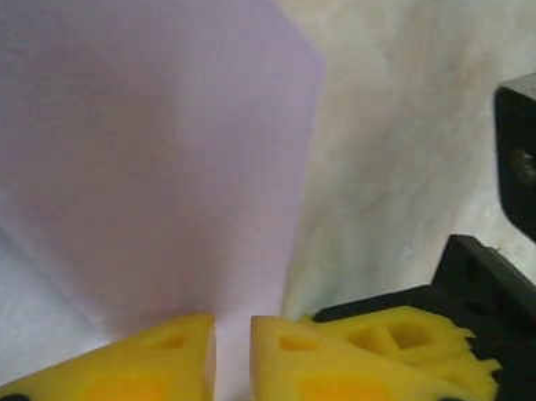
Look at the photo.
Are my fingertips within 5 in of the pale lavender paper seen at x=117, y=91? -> Yes
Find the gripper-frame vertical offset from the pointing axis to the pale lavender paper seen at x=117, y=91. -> Up by 1.6 in
